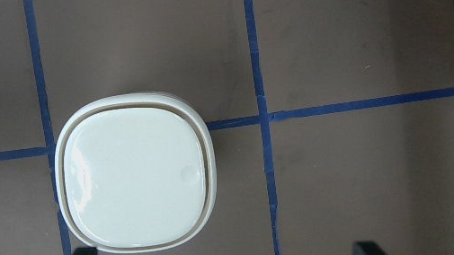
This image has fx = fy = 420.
### What's the actual width across the lid? Tell me briefly.
11.6 centimeters or so.

